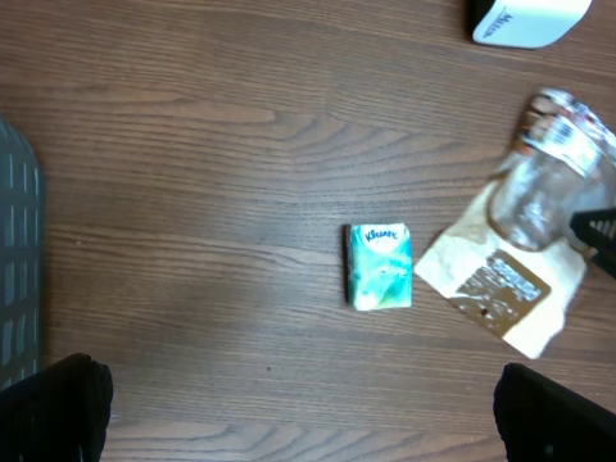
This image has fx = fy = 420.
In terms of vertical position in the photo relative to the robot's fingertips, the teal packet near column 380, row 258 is further up.
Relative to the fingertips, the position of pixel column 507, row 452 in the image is lower.
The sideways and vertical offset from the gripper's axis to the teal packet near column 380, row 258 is 2.7 in right and 4.1 in down.
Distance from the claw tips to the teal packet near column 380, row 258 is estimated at 10.6 in.
